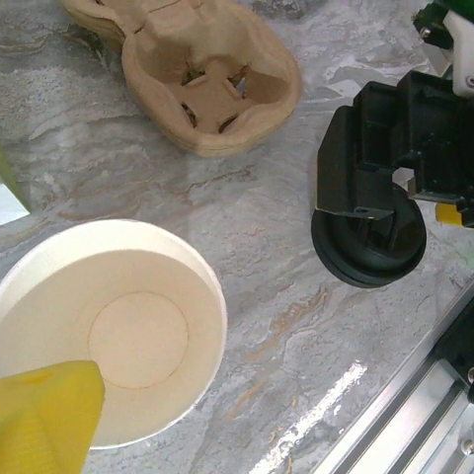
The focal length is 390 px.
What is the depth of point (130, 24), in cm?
25.5
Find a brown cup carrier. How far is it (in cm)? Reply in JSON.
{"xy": [210, 73], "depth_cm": 30.2}
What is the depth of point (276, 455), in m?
0.253
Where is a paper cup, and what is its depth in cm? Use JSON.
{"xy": [117, 293], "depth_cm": 24.5}
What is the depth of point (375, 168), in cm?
18.9
